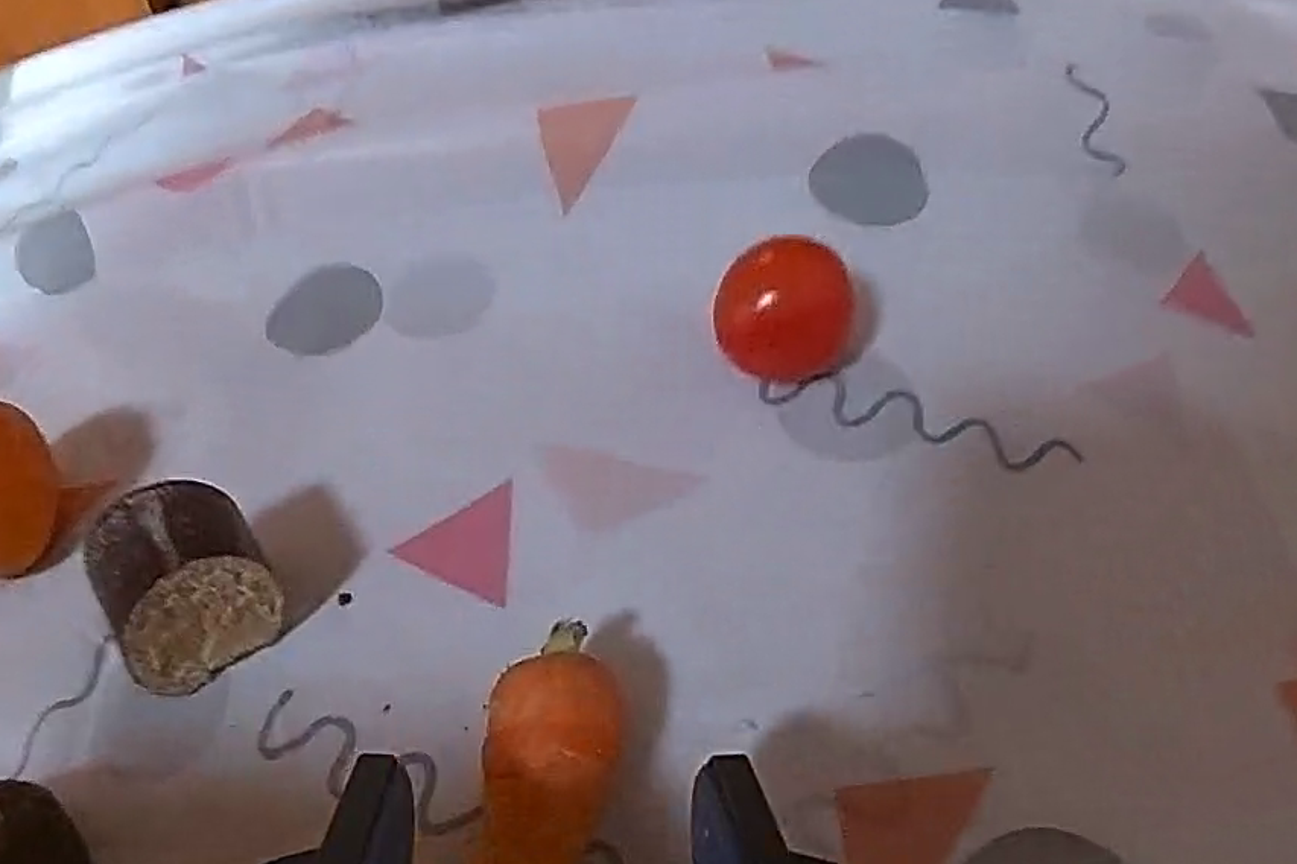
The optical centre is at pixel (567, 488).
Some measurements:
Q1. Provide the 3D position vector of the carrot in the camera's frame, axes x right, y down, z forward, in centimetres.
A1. (-0.1, 4.0, 13.0)

